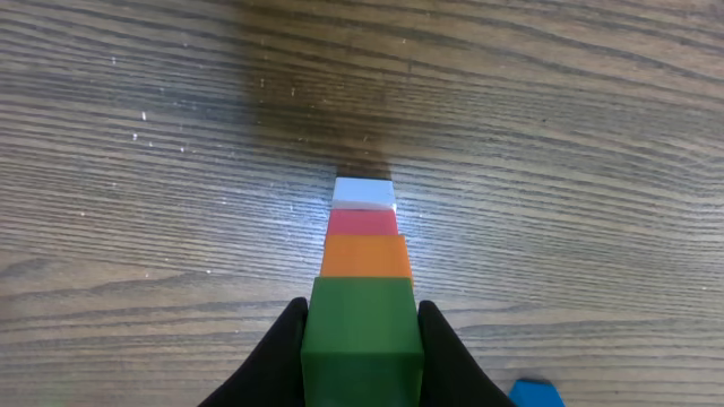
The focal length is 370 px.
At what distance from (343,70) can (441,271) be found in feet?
0.360

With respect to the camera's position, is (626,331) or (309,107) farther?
(626,331)

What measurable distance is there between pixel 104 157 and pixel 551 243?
217mm

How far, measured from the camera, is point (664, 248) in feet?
0.610

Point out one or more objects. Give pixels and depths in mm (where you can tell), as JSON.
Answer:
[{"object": "orange cube", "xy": [364, 259], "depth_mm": 109}, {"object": "red cube", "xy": [364, 222], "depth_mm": 138}, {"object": "white cube", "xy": [364, 193], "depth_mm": 156}, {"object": "blue cube", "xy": [533, 392]}, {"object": "green cube", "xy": [361, 332], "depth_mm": 84}]

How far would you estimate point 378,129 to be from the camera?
16.2 cm

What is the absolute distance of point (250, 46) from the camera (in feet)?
0.487

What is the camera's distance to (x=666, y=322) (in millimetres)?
205

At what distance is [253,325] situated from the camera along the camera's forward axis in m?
0.206

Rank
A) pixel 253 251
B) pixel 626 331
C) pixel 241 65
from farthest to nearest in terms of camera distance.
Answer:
pixel 626 331 > pixel 253 251 > pixel 241 65

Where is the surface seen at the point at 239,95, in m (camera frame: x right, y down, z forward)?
(-0.052, -0.048, 0.156)

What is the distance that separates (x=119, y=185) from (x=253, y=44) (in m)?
0.093

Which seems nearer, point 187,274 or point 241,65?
point 241,65

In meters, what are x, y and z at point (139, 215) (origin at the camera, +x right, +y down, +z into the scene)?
(-0.108, 0.004, 0.178)

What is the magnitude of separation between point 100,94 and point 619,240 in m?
0.251

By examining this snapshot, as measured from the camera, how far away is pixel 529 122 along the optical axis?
160 mm

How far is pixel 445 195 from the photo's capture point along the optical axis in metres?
0.174

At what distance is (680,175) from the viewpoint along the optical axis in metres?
0.170
